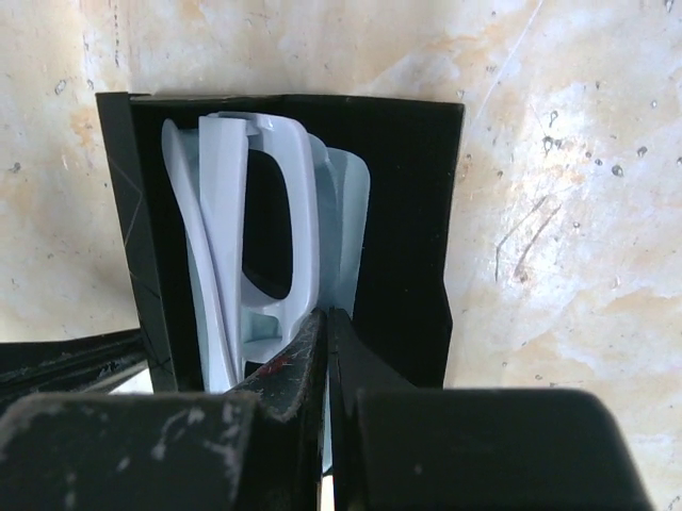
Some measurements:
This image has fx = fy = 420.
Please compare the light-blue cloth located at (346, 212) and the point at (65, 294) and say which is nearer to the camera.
the light-blue cloth located at (346, 212)
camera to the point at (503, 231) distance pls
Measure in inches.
5.2in
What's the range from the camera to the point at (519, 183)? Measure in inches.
4.9in
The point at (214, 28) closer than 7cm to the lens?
no
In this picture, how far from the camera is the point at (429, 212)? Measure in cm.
13.3cm
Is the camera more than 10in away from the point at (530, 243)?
no
